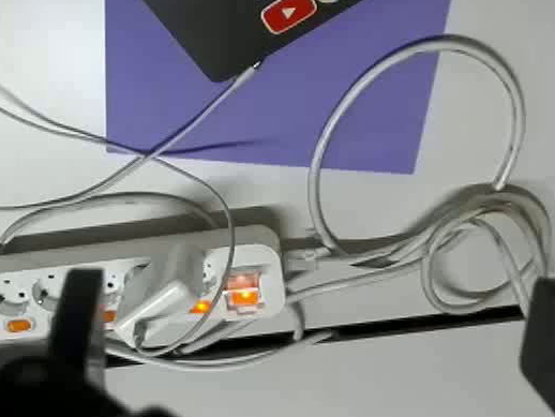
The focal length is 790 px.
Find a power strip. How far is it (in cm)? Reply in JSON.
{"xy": [18, 281], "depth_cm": 69.2}
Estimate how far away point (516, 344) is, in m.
0.733
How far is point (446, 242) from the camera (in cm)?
67.2
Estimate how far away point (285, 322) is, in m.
0.740
